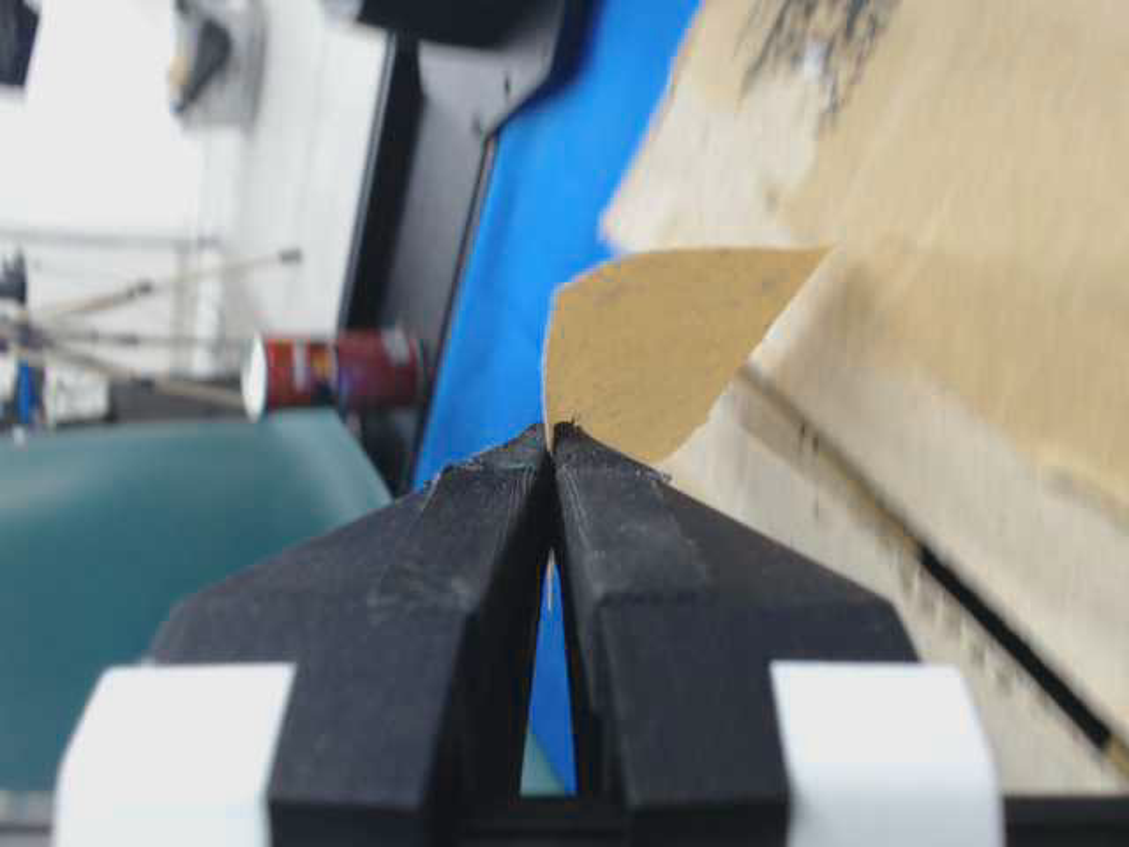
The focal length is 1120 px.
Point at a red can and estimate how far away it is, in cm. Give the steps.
Location: (366, 369)
Edges: (330, 339), (335, 405)
Span in the image = sqrt((335 - 330)**2 + (405 - 339)**2) = 66 px
Real span ~ 3.9 cm
Depth = focal length * real span / span in the image = 1120 * 3.9 / 66 = 66.2 cm
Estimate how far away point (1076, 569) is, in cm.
15.4
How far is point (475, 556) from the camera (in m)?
0.089
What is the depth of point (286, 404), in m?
0.675
